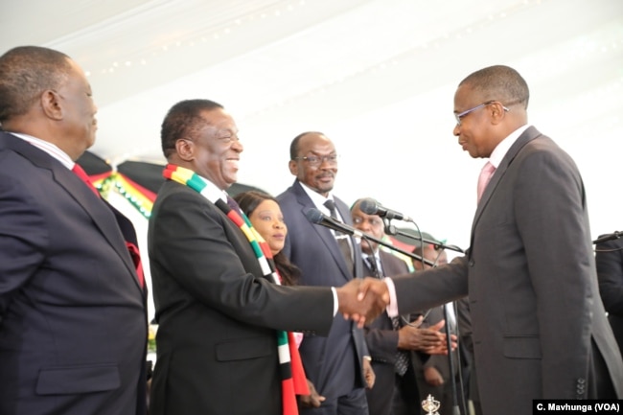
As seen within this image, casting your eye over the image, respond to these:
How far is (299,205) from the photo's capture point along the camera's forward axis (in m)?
5.12

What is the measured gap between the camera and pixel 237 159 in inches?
146

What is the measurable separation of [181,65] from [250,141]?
1922mm

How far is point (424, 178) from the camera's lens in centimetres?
941

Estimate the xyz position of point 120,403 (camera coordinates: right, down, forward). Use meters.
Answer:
(-0.67, 0.69, 2.51)

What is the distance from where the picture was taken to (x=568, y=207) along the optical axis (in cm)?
293

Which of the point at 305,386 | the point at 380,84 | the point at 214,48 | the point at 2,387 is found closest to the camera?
the point at 2,387

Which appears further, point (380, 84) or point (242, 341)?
point (380, 84)

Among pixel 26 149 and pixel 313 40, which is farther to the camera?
pixel 313 40

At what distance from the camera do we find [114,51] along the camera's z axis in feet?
17.6

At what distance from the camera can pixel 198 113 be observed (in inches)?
144

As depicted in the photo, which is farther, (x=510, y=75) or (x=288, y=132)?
(x=288, y=132)

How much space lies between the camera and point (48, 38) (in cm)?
495

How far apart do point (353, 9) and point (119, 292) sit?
13.0 ft

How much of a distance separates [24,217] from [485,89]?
218 cm

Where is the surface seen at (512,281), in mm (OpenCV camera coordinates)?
(849, 312, 3031)

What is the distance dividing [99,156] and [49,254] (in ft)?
15.0

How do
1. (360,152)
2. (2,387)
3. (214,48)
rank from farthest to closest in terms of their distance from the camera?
1. (360,152)
2. (214,48)
3. (2,387)

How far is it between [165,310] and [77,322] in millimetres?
893

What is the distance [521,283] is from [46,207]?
1.90 m

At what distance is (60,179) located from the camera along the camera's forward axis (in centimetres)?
254

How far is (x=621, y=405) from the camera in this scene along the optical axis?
2840 mm

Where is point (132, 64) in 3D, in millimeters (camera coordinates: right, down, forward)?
(-1414, -1129, 5672)
